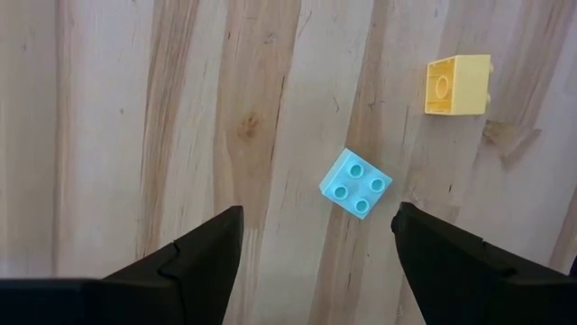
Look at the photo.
Say the depth of the pale blue four-stud block at pixel (x=356, y=183). Answer in centimeters. Return JSON.
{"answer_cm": 17.9}
Which one is more in the foreground, the spot at (x=196, y=102) or the spot at (x=470, y=257)? Return JSON.
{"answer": "spot at (x=470, y=257)"}
In this picture, how far from the camera is the spot at (x=370, y=15)? Answer in centimeters. Return JSON.
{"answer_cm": 17.8}
What distance separates the spot at (x=390, y=193) from the camera? Answer in centimeters. Return JSON.
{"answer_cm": 20.3}
camera to the spot at (x=496, y=208) distance pls
Answer in centimeters. Return JSON.
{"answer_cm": 20.8}
Distance of the spot at (x=328, y=208) from the lens? Answer in centimeters. Return JSON.
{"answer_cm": 20.4}
What's the range from the camera to the spot at (x=206, y=134)? Answer in centimeters. Return JSON.
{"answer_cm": 19.1}
The spot at (x=328, y=208) from the pale blue four-stud block at pixel (x=356, y=183), distance? Answer in centimeters. Return JSON.
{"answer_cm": 3.4}
